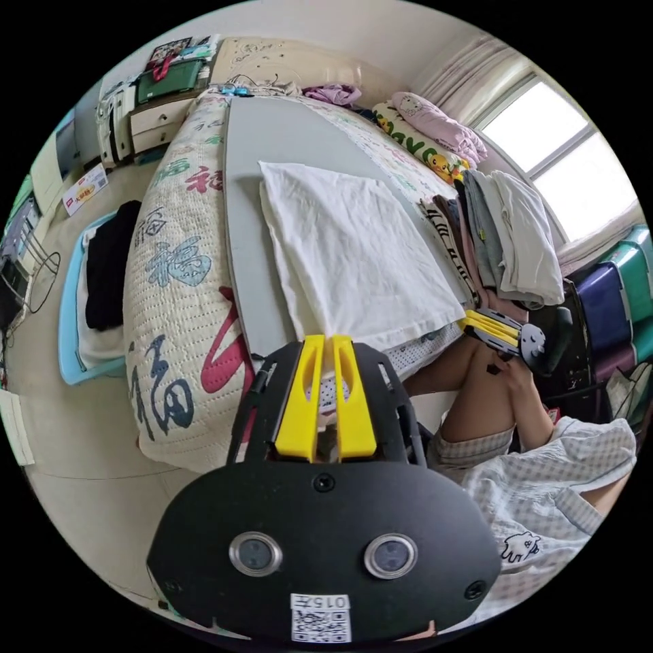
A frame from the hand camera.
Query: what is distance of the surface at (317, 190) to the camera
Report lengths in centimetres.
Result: About 24.3 centimetres.
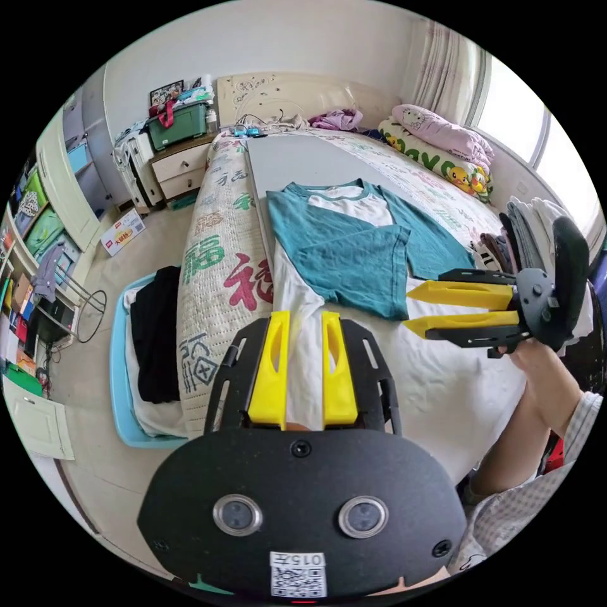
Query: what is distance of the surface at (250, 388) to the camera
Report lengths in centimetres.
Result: About 6.9 centimetres.
